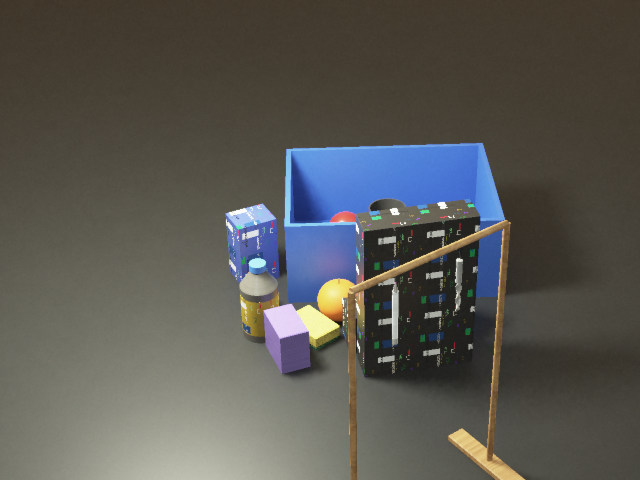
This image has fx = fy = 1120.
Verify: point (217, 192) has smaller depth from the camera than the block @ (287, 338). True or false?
false
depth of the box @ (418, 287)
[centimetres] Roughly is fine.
186
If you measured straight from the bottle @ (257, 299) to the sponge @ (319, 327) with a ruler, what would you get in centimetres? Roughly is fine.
13
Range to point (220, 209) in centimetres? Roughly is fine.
243
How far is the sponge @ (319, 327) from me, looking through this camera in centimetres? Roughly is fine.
201
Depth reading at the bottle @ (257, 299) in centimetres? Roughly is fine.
197
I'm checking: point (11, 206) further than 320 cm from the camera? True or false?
false
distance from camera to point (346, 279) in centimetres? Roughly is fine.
210
